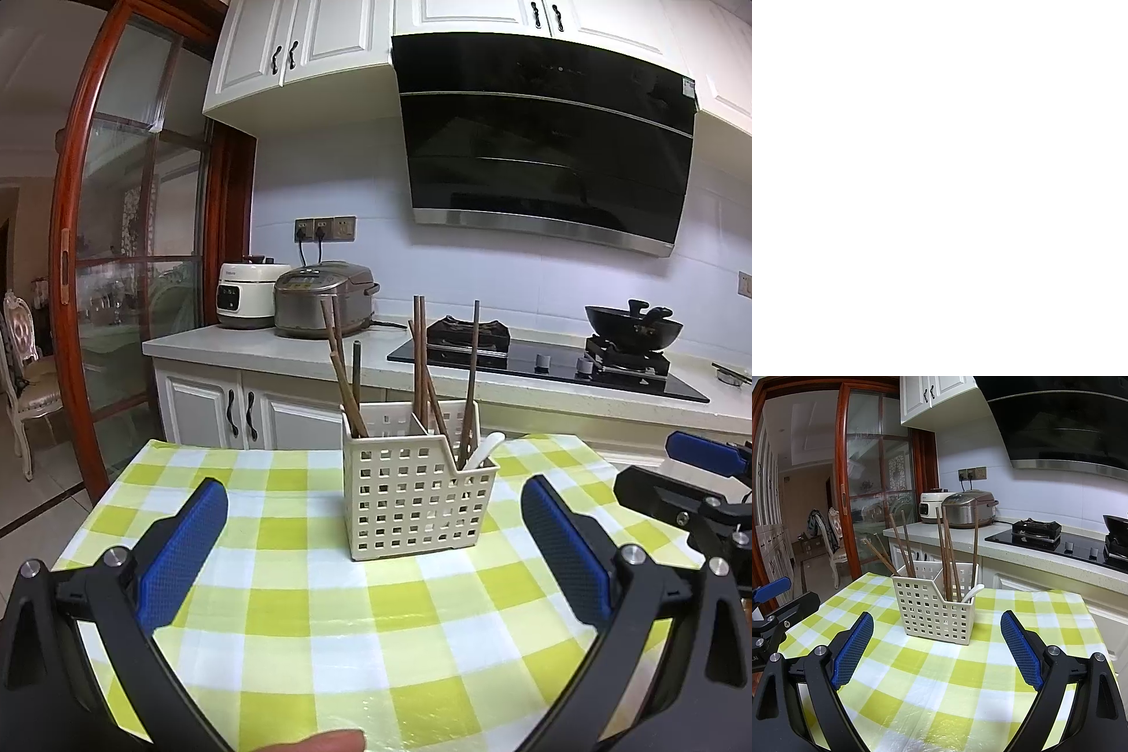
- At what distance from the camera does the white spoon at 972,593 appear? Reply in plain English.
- 30.6 cm, roughly.
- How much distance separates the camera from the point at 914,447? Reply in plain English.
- About 133.5 cm.
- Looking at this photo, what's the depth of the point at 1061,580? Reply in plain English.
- 47.6 cm.
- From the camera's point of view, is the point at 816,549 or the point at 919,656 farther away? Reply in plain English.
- The point at 816,549 is farther.
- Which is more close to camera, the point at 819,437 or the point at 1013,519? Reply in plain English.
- The point at 1013,519 is closer.
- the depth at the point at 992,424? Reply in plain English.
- Around 93.0 cm.
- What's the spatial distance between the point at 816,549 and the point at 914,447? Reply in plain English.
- Somewhere around 477.0 cm.
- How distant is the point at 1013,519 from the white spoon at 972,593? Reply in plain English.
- It's about 96.3 cm.
